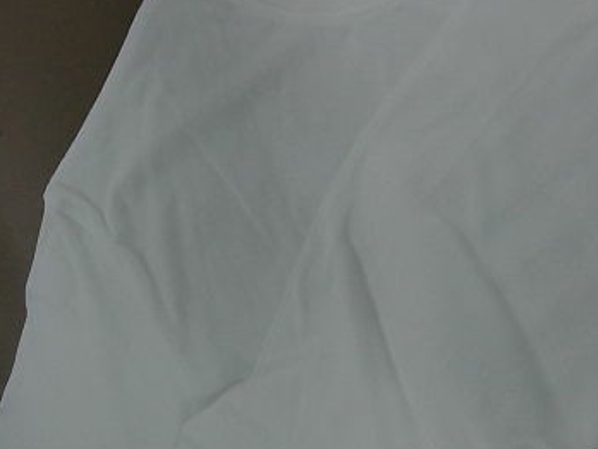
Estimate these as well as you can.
In the depth comparison of the point at (487, 412) and the point at (237, 110), the closer one is the point at (487, 412).
The point at (531, 288) and the point at (224, 92) sit about 17.8 cm from each other.
The distance of the point at (567, 427) from the point at (487, 412) is about 3.2 cm.
Between the point at (294, 2) and the point at (531, 288), the one closer to the camera is the point at (531, 288).
Between the point at (246, 4) and the point at (567, 427), the greater distance from the camera belongs to the point at (246, 4).
